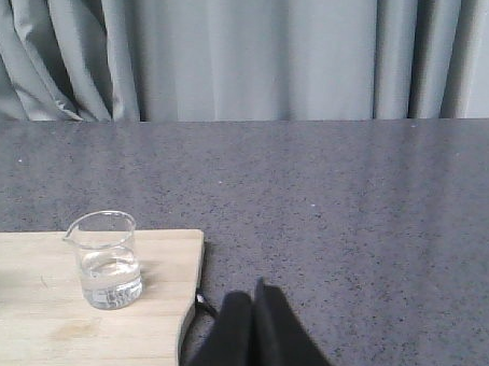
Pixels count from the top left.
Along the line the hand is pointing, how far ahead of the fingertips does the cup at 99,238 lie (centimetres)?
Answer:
roughly 27.2 cm
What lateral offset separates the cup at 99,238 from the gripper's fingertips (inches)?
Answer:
left by 4.7 in
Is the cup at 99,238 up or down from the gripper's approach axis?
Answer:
down
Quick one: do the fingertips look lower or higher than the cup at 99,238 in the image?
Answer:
lower
